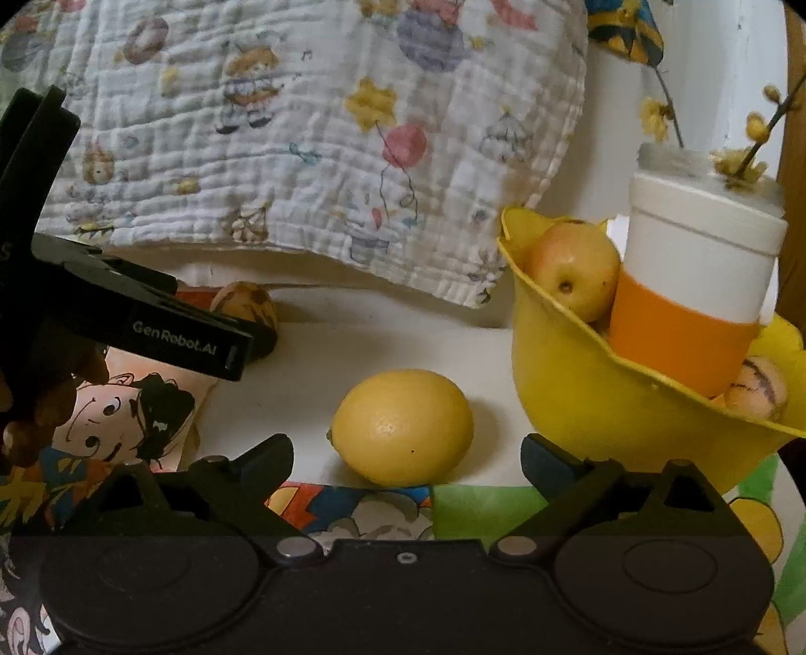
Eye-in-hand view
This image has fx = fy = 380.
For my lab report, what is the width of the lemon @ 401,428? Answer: 57 mm.
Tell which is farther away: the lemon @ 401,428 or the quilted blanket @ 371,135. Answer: The quilted blanket.
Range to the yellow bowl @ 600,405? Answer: 132 mm.
